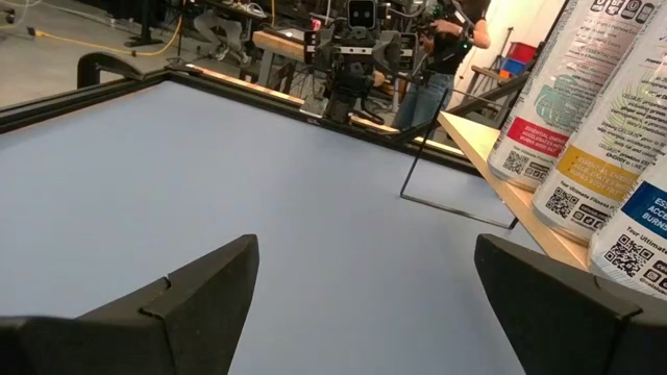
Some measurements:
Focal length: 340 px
Prompt: How would the gripper need to translate, in its own coordinates, for its tips to touch the large can at (598, 26) (inches)? Count left and down and forward as positive.
Response: -6.4, -3.3, 5.9

